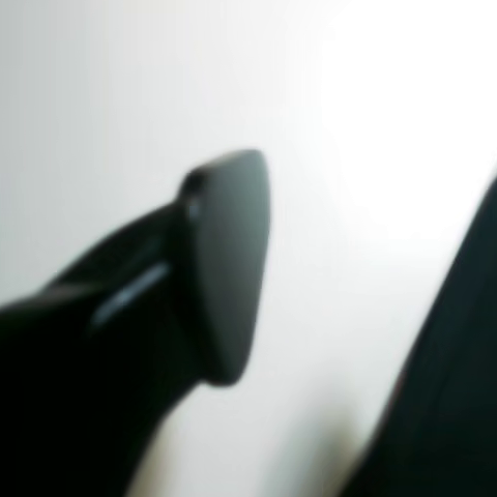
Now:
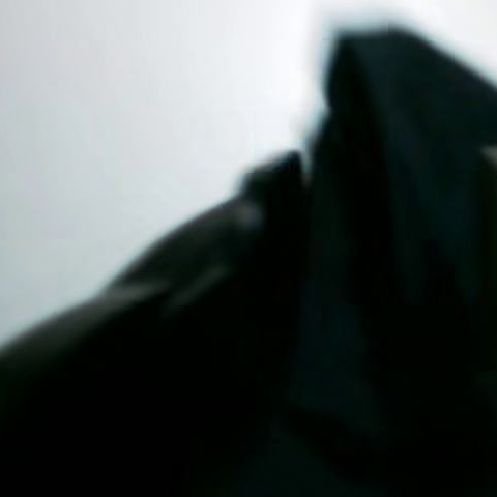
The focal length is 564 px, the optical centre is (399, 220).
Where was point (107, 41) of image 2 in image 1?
[428, 41]
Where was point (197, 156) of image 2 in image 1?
[473, 115]
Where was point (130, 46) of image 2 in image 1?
[442, 45]
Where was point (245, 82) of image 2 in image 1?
out of view
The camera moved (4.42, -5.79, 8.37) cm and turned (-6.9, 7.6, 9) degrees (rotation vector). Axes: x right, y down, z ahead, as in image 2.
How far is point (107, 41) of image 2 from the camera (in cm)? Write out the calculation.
Match in image 1: (428, 41)
Lens distortion: small
Without the rotation = (428, 41) rotated by (6.9, -7.6, -9) degrees = (317, -35)
Parallax in x = 317 - 107 = 210 px
Pixels from centre = 317 - 399 = -82 px
Depth = (focal length * move right - pixels from centre * move ahead) / parallax = (564 * 4.42 - (-82) * 8.37) / 210 = (2492.88 - (-686.34)) / 210 = 3179.22 / 210 = 15.1 cm
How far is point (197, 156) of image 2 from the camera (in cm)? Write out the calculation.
Match in image 1: (473, 115)
Lens distortion: small
Without the rotation = (473, 115) rotated by (6.9, -7.6, -9) degrees = (376, 39)
Parallax in x = 376 - 197 = 179 px
Pixels from centre = 376 - 399 = -23 px
Depth = (focal length * move right - pixels from centre * move ahead) / parallax = (564 * 4.42 - (-23) * 8.37) / 179 = (2492.88 - (-192.51)) / 179 = 2685.39 / 179 = 15.0 cm
